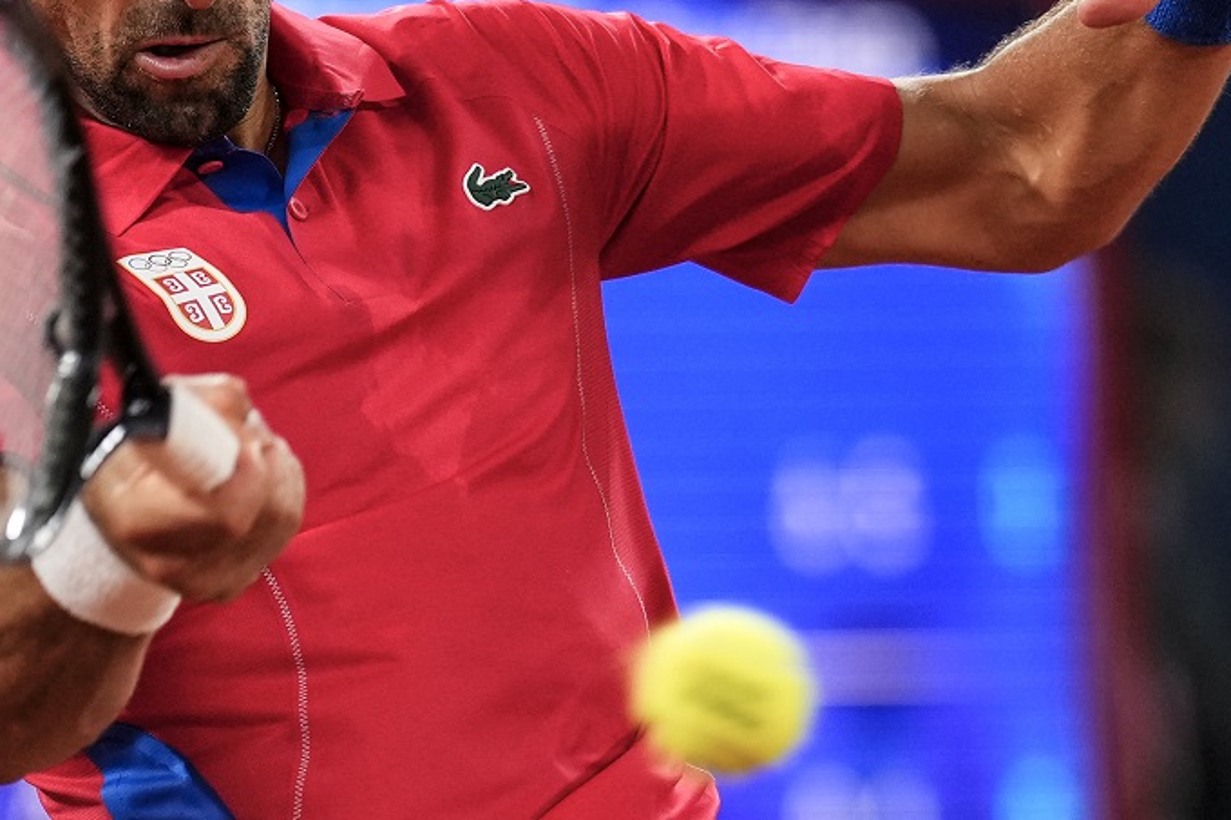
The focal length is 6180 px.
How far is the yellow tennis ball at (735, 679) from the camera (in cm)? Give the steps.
Endpoints: (630, 690), (817, 690)
Physical size: about 15.4 cm
Apparent size = 817 - 630 = 187 px
Depth = focal length * physical size / apparent size = 6180 * 15.4 / 187 = 508.9 cm
